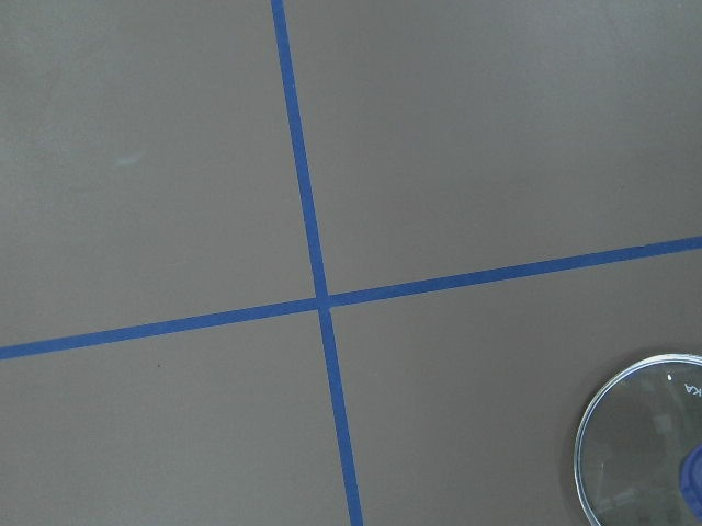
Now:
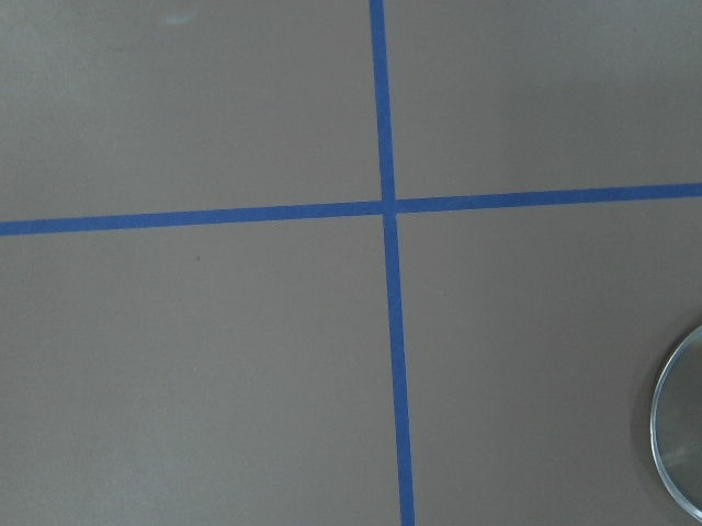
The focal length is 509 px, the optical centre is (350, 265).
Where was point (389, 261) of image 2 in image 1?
[328, 350]
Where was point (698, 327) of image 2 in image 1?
[608, 382]
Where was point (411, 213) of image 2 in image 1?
[343, 305]
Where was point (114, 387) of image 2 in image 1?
[91, 489]
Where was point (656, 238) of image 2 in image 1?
[560, 306]
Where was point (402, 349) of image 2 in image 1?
[346, 428]
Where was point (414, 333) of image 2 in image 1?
[356, 413]
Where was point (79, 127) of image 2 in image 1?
[48, 260]
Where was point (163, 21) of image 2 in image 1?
[116, 163]
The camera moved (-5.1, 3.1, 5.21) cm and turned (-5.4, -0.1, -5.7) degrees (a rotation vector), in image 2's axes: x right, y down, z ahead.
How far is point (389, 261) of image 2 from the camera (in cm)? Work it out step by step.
In image 1: (328, 350)
Lens distortion: small
Without the rotation = (328, 350) rotated by (5.4, 0.1, 5.7) degrees = (323, 299)
Parallax in x = 323 - 389 = -66 px
Pixels from centre = 323 - 350 = -27 px
Depth = (focal length * move right - pixels from centre * move ahead) / parallax = (509 * (-5.1) - (-27) * 5.21) / (-66) = (-2595.9 - (-140.67)) / (-66) = -2455.23 / (-66) = 37.2 cm
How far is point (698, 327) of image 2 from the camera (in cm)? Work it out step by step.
In image 1: (608, 382)
Lens distortion: small
Without the rotation = (608, 382) rotated by (5.4, 0.1, 5.7) degrees = (594, 357)
Parallax in x = 594 - 698 = -104 px
Pixels from centre = 594 - 350 = 244 px
Depth = (focal length * move right - pixels from centre * move ahead) / parallax = (509 * (-5.1) - 244 * 5.21) / (-104) = (-2595.9 - 1271.24) / (-104) = -3867.14 / (-104) = 37.2 cm
